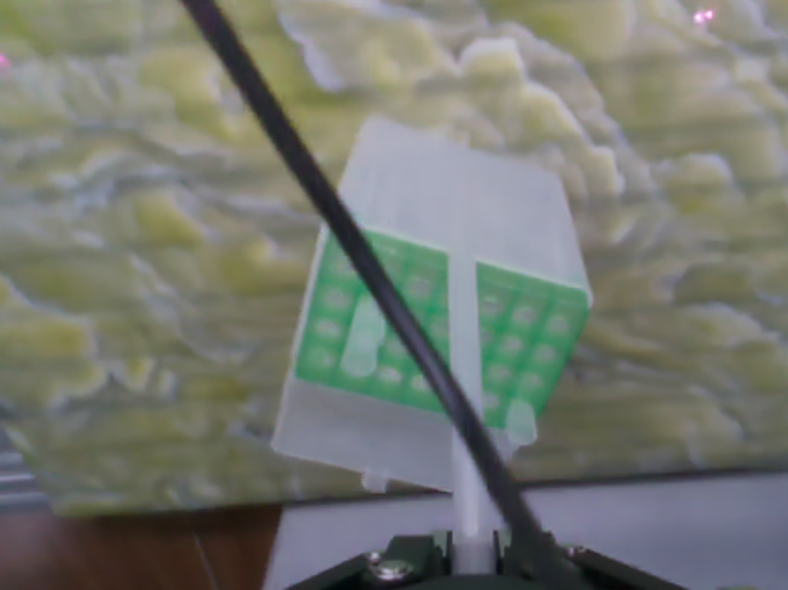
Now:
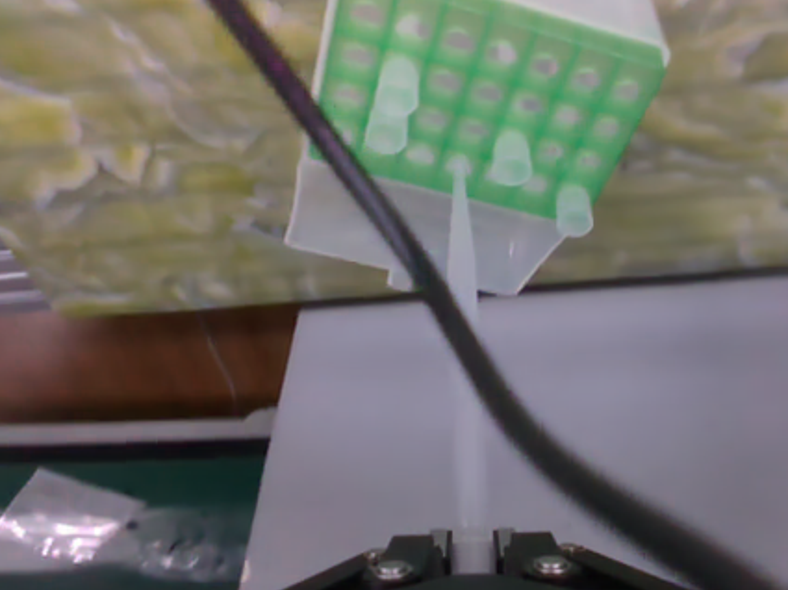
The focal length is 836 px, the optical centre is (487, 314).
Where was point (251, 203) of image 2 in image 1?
[243, 409]
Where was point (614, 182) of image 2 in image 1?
[567, 393]
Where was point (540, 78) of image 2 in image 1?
[487, 315]
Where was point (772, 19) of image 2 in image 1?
[694, 256]
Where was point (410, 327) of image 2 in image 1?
[385, 521]
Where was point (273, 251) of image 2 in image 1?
[260, 454]
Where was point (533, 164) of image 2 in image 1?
[484, 384]
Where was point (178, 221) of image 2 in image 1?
[176, 426]
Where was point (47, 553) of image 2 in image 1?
out of view
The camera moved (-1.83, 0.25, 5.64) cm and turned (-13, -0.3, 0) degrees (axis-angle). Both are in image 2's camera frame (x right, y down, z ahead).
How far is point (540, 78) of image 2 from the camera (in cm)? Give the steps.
Same point in image 1: (487, 315)
Lens distortion: small
Without the rotation = (487, 315) rotated by (13, 0.3, 0) degrees = (491, 122)
Parallax in x = 491 - 540 = -49 px
Pixels from centre = 491 - 487 = 4 px
Depth = (focal length · move right - pixels from centre · move ahead) / parallax = (836 · (-1.83) - 4 · 5.64) / (-49) = (-1529.88 - 22.56) / (-49) = -1552.44 / (-49) = 31.7 cm
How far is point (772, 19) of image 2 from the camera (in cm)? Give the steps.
Same point in image 1: (694, 256)
Lens distortion: small
Without the rotation = (694, 256) rotated by (13, 0.3, 0) degrees = (708, 59)
Parallax in x = 708 - 772 = -64 px
Pixels from centre = 708 - 487 = 221 px
Depth = (focal length · move right - pixels from centre · move ahead) / parallax = (836 · (-1.83) - 221 · 5.64) / (-64) = (-1529.88 - 1246.44) / (-64) = -2776.32 / (-64) = 43.4 cm
